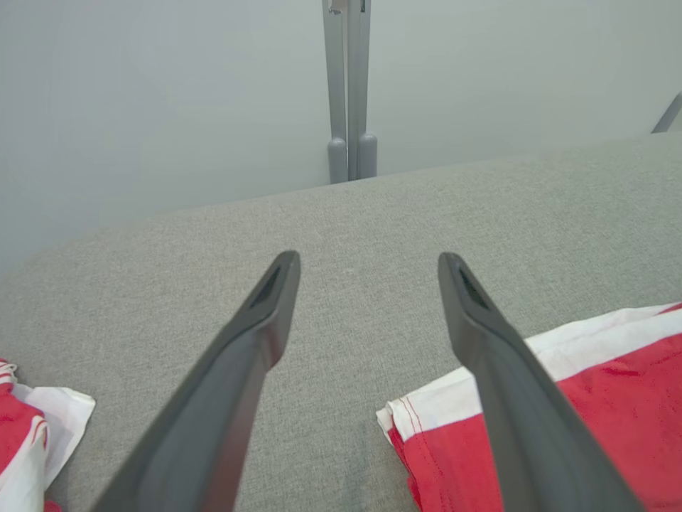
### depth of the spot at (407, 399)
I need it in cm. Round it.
24 cm

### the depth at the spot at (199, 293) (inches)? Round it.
13 in

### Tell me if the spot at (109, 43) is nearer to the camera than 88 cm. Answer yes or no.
yes

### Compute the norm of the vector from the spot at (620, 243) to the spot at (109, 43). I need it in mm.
710 mm

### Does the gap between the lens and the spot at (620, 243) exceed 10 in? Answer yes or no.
yes

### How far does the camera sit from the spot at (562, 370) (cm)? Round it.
25 cm

